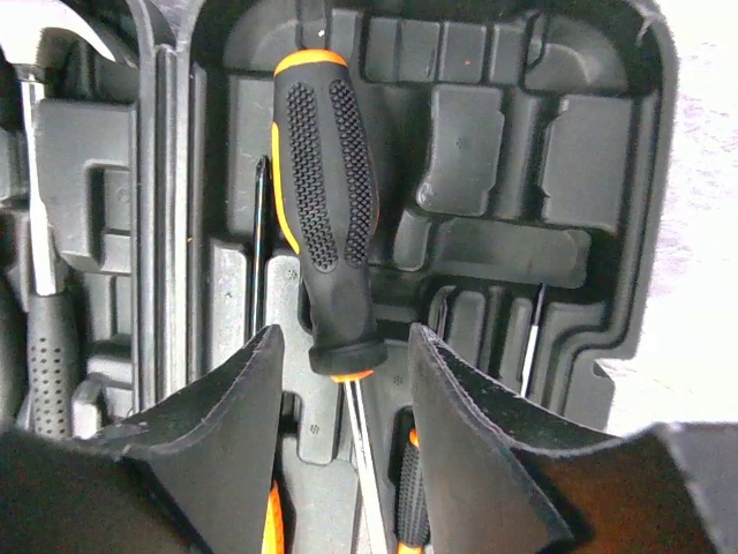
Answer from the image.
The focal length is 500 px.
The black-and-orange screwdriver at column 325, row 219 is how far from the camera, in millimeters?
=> 142 millimeters or so.
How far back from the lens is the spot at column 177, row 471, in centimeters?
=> 5.4 centimeters, roughly.
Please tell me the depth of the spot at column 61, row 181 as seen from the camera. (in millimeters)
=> I'd say 168 millimeters.
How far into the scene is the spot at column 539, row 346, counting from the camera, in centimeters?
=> The depth is 16.4 centimeters.
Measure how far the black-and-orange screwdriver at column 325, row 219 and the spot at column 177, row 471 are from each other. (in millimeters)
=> ~97 millimeters
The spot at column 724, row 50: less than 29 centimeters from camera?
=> yes
